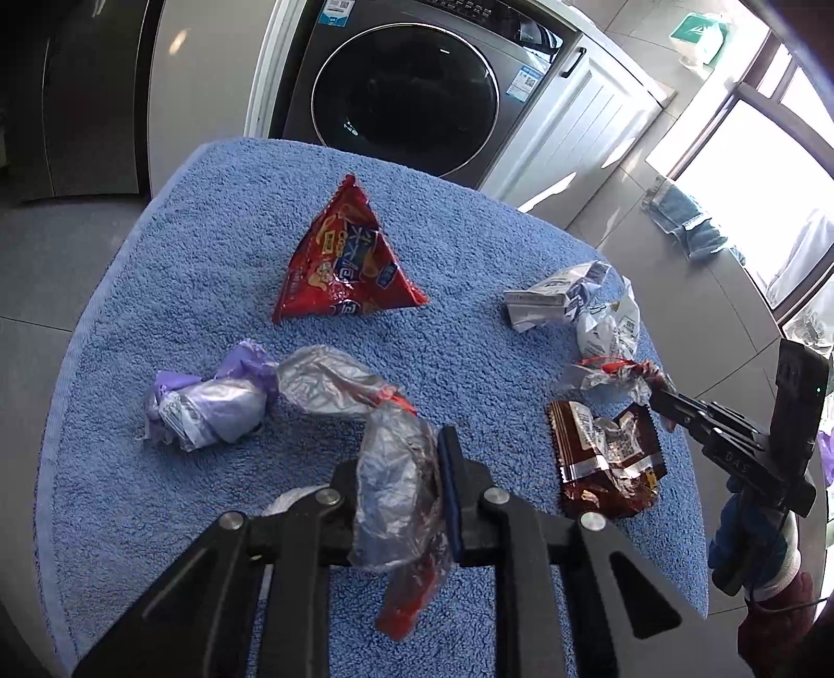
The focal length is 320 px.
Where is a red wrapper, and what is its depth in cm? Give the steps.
Position in the image: (343, 269)
Edge pixels: (274, 307), (386, 239)
Size in the image = √((386 - 274)² + (307 - 239)²) = 131 px
True size ≈ 7.0 cm
Depth = focal length · true size / size in the image = 320 · 7.0 / 131 = 17.1 cm
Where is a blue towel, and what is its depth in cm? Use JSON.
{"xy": [192, 283], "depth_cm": 15.7}
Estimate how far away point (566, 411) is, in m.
0.208
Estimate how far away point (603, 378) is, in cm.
21.8
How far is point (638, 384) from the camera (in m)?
0.208
